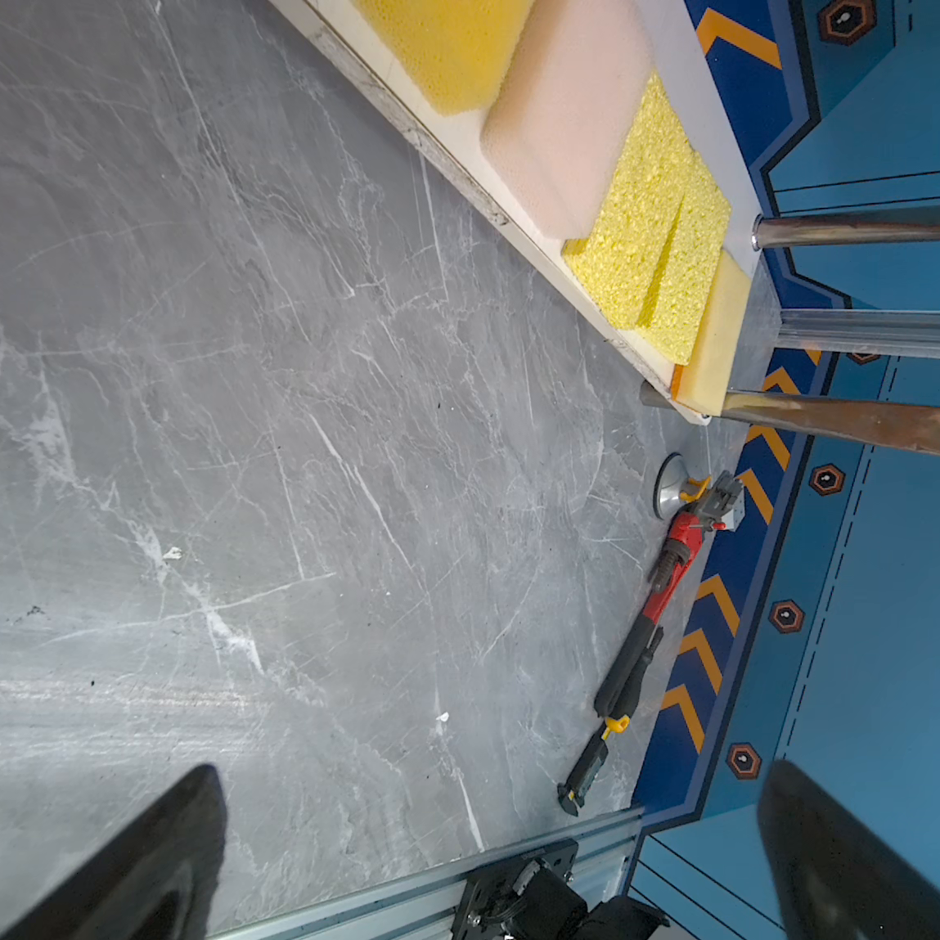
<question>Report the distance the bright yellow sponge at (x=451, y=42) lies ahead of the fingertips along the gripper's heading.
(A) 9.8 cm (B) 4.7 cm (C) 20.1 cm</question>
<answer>(C)</answer>
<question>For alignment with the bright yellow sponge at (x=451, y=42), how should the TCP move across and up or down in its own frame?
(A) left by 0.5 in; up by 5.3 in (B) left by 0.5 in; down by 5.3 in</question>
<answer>(A)</answer>
